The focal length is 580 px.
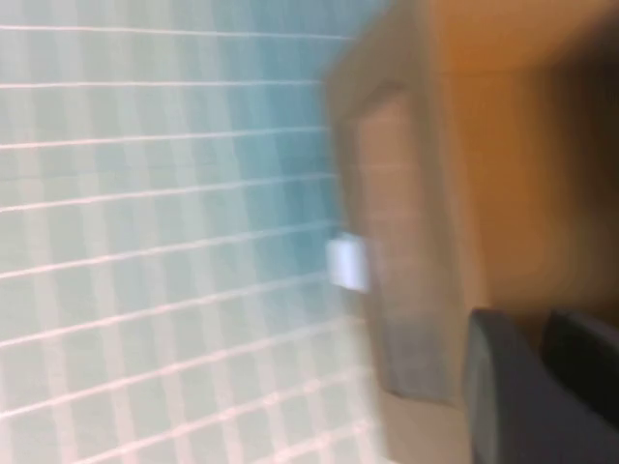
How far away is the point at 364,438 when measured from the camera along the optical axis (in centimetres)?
52.6

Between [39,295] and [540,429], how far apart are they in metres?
0.418

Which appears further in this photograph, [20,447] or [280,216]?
[280,216]

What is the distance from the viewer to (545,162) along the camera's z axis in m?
0.432

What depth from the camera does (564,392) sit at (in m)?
0.092

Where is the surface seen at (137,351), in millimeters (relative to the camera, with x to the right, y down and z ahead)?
(-126, 87, 452)

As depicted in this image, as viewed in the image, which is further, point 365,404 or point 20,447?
point 365,404

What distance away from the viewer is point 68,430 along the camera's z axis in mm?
417

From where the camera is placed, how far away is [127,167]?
0.481 meters

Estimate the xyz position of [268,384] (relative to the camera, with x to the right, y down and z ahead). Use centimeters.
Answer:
(-2.8, 12.3, 49.5)

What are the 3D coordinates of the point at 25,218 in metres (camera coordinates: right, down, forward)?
(-0.205, -0.015, 0.437)

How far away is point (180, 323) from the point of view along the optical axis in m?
0.472

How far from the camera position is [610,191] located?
441mm

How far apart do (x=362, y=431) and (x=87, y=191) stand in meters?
0.313

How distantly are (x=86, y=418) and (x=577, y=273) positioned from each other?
1.215ft

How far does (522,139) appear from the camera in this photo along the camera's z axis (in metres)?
0.431

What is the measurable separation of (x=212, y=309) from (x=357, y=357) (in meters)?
0.146

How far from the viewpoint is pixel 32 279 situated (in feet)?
1.410

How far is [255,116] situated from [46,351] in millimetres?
272

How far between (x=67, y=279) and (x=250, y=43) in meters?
0.283
